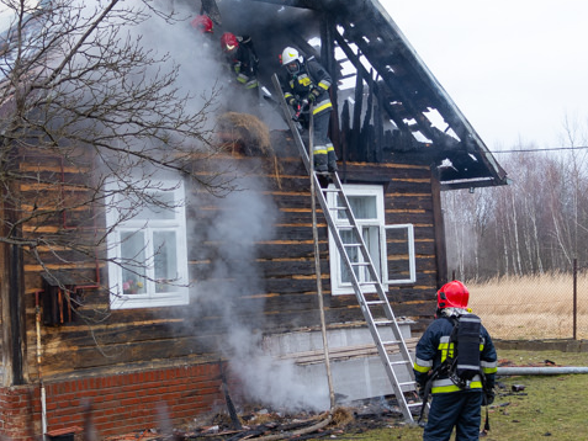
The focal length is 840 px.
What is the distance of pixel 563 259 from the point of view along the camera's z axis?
1816 inches

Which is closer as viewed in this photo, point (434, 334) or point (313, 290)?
point (434, 334)

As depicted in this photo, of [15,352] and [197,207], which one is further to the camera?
[197,207]

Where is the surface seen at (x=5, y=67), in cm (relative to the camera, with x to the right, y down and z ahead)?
(-263, -140, 741)

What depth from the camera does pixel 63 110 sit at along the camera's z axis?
252 inches

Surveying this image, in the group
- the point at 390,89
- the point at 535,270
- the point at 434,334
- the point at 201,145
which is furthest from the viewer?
the point at 535,270

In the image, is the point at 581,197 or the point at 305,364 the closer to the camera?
the point at 305,364

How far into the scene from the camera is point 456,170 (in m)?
13.9

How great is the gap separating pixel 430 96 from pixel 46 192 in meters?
6.34

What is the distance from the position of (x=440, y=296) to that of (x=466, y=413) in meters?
0.99

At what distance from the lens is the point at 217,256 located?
10597 millimetres

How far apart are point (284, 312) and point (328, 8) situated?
4225 mm

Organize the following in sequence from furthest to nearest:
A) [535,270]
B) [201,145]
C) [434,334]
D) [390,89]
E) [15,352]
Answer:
[535,270] → [390,89] → [201,145] → [15,352] → [434,334]

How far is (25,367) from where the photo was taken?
870 centimetres

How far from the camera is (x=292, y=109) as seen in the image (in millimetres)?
11149

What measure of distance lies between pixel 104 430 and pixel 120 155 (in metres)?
3.10

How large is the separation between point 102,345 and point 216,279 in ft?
6.02

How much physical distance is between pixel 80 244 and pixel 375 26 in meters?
6.34

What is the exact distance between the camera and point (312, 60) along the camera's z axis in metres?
10.9

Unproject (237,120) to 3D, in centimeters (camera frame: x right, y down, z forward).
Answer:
(-73, -129, 1071)

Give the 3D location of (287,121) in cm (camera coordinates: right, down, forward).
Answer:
(-9, -132, 1115)

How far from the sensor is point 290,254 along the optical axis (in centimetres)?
1139

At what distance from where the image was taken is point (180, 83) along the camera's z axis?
10345mm
